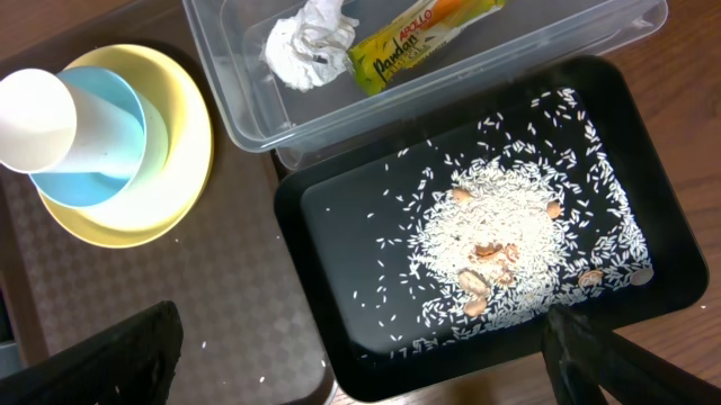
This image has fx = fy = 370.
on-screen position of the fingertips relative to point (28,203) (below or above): below
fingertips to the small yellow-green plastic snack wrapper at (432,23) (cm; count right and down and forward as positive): +5.8, -8.0, +25.1
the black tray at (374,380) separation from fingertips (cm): 23.2
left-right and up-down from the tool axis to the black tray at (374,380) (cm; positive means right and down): +1.3, +18.6
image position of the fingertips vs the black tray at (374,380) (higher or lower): higher
